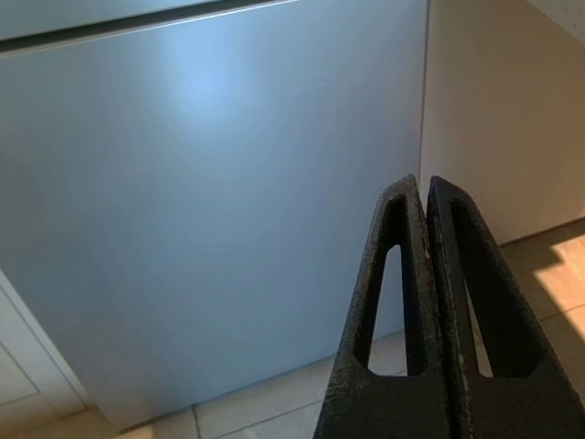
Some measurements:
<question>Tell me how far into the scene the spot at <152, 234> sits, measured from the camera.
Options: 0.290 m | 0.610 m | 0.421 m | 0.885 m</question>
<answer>0.885 m</answer>
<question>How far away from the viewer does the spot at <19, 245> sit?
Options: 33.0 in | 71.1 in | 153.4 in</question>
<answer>33.0 in</answer>
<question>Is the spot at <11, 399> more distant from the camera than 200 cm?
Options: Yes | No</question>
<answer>No</answer>
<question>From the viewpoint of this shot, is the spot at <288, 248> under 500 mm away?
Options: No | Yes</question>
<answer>No</answer>
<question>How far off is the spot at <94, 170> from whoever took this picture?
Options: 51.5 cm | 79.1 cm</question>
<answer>79.1 cm</answer>
